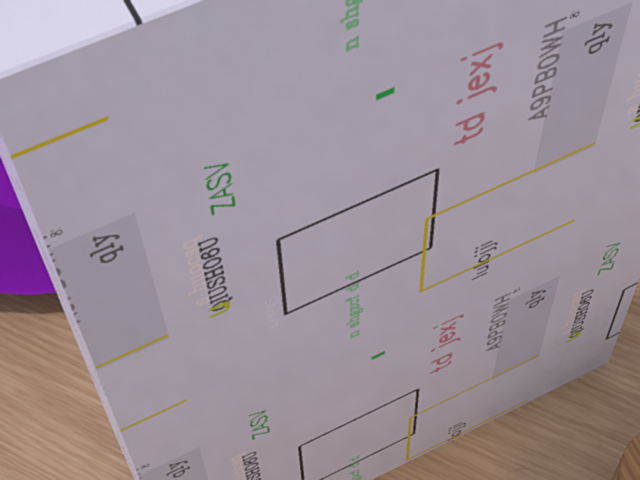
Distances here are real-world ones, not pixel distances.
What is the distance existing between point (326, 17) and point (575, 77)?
9.5cm

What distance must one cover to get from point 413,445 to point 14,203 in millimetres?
219

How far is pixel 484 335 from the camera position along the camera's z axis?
444 millimetres

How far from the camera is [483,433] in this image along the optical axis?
0.517 metres

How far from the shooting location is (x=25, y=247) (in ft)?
1.830

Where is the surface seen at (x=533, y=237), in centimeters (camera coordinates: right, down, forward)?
(6.8, -0.1, 40.0)

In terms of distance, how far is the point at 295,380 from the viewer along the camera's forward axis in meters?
0.400

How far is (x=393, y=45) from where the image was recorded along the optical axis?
0.937 feet

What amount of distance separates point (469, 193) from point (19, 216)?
28.1 cm

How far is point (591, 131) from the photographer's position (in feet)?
1.190

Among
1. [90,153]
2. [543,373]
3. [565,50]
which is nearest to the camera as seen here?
[90,153]

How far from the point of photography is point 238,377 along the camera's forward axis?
1.243 ft

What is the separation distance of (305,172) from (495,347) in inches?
6.80

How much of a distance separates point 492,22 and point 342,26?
0.044 metres

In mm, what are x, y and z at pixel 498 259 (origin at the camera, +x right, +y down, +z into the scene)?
(57, 6, 401)

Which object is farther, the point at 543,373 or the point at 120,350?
the point at 543,373

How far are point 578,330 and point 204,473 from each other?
158mm

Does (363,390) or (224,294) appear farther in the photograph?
(363,390)

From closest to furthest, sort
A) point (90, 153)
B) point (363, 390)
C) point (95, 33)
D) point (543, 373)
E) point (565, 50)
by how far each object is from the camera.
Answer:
point (95, 33) < point (90, 153) < point (565, 50) < point (363, 390) < point (543, 373)

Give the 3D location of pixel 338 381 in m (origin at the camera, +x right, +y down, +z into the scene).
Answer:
(0.006, 0.047, 0.416)

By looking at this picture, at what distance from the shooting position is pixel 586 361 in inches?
20.37

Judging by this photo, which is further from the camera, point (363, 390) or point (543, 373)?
point (543, 373)

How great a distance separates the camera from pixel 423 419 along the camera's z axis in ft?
1.577
